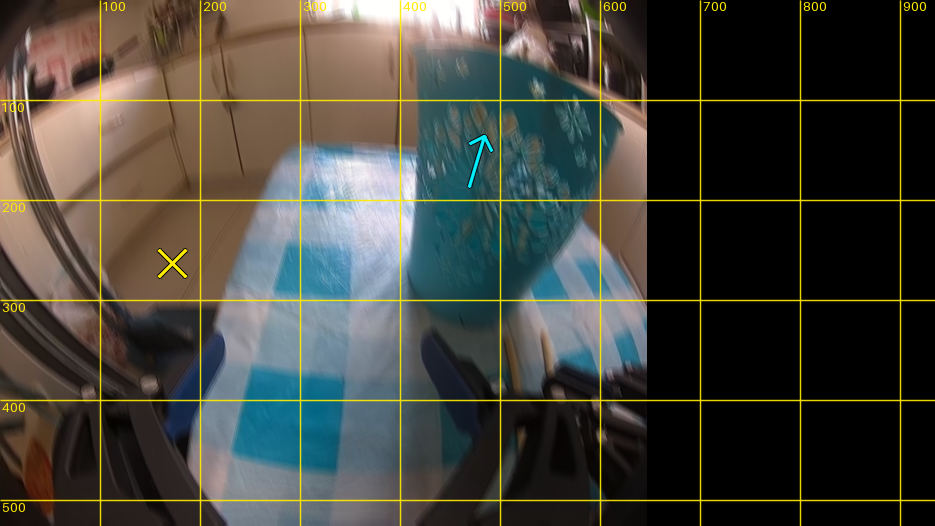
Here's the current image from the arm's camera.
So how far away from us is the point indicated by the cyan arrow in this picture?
7.3cm
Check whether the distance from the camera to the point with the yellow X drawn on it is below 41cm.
No
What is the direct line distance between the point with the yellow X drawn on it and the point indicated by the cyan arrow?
100.5cm
